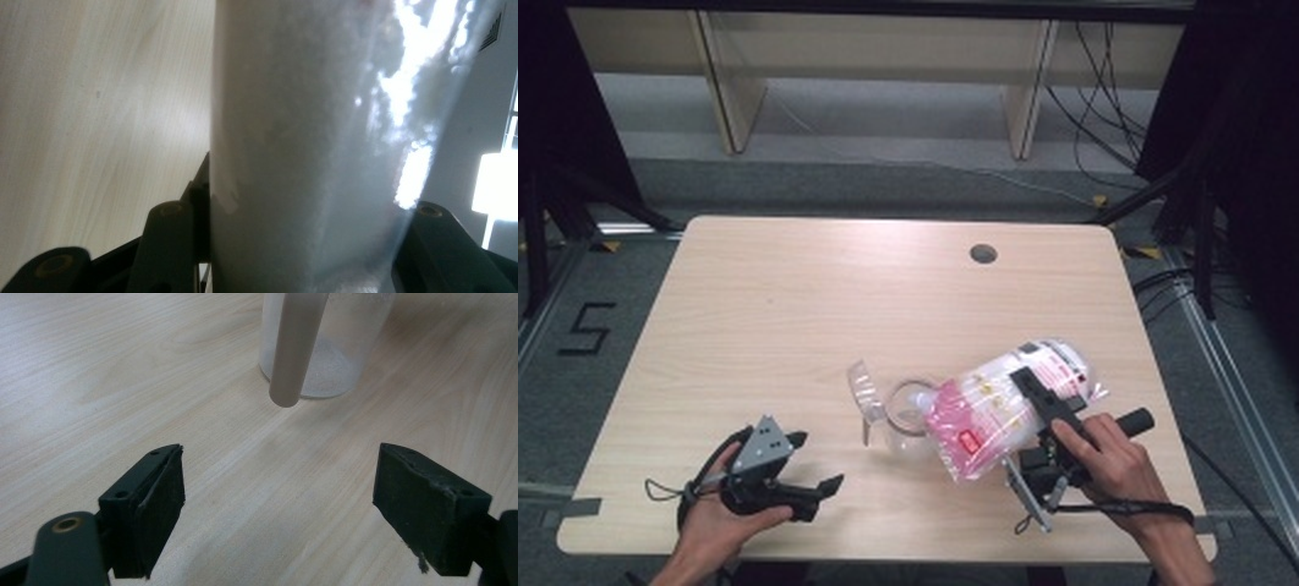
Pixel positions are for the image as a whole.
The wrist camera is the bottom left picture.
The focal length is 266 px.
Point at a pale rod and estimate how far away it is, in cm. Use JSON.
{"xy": [293, 353], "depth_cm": 12.7}
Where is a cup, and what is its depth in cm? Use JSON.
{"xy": [341, 353], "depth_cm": 16.1}
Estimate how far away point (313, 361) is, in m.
0.165
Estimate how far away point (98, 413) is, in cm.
16.9
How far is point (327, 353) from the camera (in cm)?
16.0
